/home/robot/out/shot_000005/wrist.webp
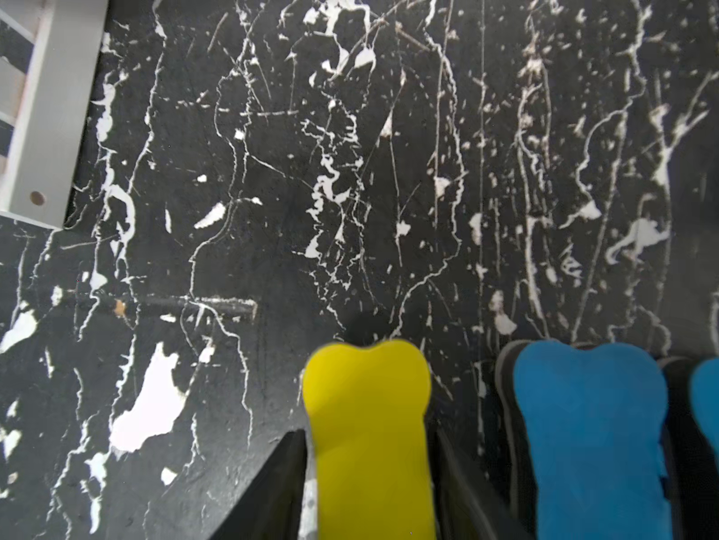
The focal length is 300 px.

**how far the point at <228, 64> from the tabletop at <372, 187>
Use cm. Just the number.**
9.1

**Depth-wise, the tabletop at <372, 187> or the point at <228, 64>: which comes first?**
tabletop at <372, 187>

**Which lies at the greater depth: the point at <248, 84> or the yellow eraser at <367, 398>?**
point at <248, 84>

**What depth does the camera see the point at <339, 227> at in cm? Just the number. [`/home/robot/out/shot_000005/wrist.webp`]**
12.2

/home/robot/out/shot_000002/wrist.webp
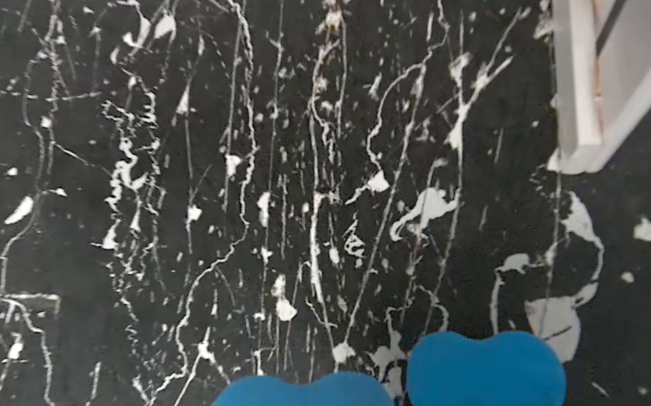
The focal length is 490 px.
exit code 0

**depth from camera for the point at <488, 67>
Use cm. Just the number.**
16.2

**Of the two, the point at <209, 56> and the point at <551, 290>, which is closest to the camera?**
point at <551, 290>

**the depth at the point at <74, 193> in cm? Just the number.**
19.5

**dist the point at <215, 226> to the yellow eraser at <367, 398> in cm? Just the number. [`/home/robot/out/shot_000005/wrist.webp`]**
9.3

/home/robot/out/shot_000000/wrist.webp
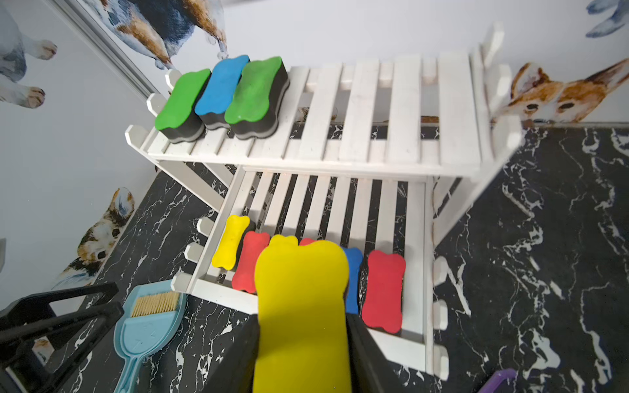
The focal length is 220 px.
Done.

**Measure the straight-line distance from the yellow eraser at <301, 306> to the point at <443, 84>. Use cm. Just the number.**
16.7

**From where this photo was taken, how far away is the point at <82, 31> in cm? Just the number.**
51.4

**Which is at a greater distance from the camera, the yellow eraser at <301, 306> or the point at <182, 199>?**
point at <182, 199>

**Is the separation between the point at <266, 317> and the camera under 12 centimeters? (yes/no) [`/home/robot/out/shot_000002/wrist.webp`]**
No.

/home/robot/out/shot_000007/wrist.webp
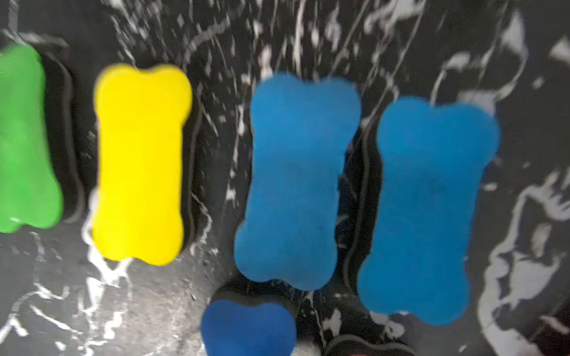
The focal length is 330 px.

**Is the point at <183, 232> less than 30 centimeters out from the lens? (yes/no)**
Yes.

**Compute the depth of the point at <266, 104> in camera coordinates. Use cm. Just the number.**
12.3

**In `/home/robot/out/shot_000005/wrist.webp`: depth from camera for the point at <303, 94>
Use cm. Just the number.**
13.5

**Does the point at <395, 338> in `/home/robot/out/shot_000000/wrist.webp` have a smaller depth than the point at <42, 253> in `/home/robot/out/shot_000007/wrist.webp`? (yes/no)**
No.

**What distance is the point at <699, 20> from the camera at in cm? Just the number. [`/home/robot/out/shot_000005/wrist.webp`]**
11.1

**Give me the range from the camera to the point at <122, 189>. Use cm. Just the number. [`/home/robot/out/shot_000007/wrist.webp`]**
12.0

